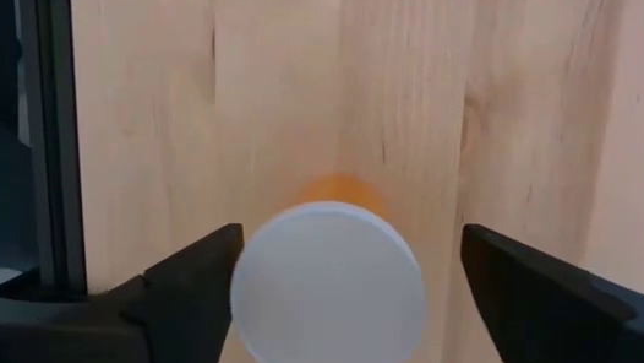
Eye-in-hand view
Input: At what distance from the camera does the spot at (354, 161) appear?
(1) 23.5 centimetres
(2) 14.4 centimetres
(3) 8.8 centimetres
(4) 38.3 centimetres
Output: (2) 14.4 centimetres
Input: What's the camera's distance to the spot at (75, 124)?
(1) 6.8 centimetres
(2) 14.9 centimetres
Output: (2) 14.9 centimetres
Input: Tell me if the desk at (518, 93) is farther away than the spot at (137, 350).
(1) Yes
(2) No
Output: (1) Yes
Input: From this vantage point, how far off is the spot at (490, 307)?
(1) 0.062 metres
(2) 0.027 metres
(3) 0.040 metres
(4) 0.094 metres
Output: (4) 0.094 metres
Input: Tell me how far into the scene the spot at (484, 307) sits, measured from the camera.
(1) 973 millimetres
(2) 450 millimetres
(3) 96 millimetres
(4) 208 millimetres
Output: (3) 96 millimetres
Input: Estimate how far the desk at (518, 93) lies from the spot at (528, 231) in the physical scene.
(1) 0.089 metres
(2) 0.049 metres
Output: (2) 0.049 metres
